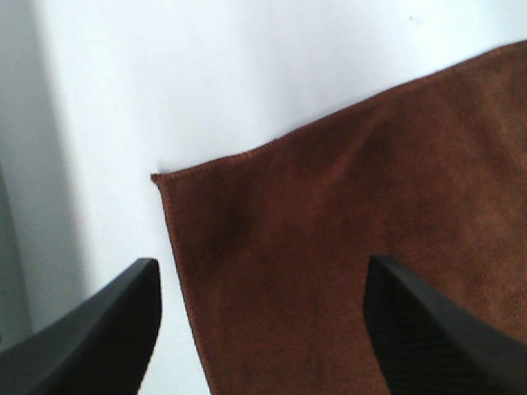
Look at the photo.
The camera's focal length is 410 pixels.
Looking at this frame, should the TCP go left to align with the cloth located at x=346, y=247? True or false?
False
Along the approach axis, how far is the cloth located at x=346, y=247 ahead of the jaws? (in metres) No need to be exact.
0.09
